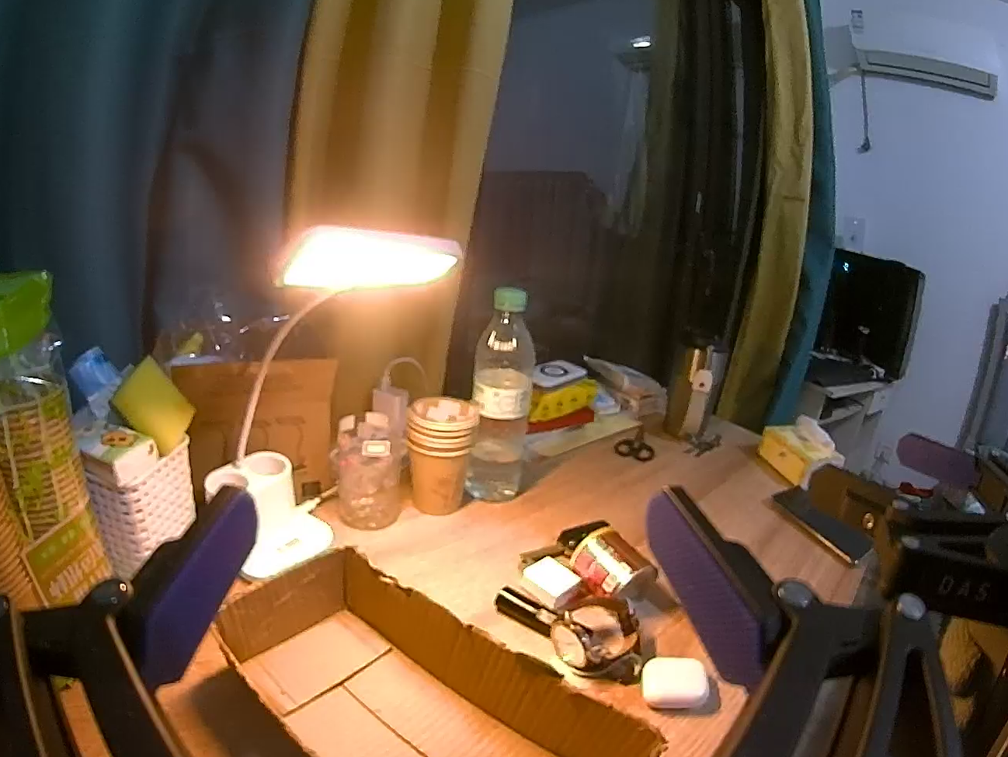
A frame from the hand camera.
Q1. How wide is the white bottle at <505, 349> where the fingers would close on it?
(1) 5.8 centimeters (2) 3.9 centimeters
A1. 1

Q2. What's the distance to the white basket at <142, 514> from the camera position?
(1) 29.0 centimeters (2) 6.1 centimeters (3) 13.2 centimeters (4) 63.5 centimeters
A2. 1

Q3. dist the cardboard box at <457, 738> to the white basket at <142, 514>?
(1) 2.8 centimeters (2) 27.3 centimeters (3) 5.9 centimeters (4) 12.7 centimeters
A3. 2

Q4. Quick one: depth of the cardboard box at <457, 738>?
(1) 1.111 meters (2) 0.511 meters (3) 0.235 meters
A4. 3

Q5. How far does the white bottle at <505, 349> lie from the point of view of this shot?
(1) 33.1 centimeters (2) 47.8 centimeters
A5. 2

